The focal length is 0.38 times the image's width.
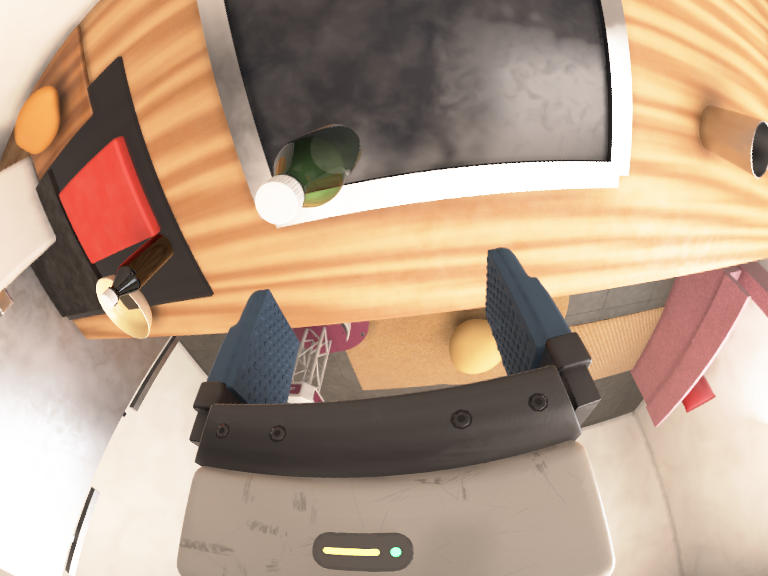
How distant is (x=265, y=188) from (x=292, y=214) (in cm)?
2.6

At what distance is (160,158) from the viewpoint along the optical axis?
0.357 m

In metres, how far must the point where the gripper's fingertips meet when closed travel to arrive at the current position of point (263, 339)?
0.054

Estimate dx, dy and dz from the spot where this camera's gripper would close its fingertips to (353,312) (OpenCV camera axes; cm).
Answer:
(-5.5, 3.8, 39.9)

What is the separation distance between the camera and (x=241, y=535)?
0.135ft

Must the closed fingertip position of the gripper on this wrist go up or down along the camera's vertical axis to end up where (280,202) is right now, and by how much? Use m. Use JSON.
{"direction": "up", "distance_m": 0.063}

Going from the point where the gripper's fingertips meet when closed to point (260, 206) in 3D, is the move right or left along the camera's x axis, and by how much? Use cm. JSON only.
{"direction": "left", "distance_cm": 8.3}

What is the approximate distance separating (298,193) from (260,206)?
28mm

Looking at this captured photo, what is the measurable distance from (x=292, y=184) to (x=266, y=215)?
0.028 metres

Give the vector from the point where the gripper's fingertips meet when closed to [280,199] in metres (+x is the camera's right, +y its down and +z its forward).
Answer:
(-0.067, -0.065, 0.048)

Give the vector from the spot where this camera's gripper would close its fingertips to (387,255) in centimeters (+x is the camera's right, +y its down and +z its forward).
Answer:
(0.6, -5.7, 32.4)

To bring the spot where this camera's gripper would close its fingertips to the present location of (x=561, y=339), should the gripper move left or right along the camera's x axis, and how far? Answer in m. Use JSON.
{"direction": "right", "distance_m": 0.051}

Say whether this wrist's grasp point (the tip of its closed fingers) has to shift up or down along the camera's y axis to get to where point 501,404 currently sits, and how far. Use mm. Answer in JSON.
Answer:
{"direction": "down", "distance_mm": 19}

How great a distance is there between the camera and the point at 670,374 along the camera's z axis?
1.449 m

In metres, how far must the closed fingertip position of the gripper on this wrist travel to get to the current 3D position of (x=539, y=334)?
0.072

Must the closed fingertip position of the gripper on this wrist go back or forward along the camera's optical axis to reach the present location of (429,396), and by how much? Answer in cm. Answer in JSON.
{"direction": "back", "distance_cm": 6.8}

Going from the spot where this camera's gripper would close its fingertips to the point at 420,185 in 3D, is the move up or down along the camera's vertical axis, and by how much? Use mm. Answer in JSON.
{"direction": "up", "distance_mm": 138}

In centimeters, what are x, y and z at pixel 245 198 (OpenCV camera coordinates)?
(-21.4, -13.8, 40.5)

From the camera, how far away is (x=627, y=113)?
0.842ft

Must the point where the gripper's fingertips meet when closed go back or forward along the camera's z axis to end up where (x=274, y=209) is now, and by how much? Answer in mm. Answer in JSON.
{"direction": "forward", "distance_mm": 53}
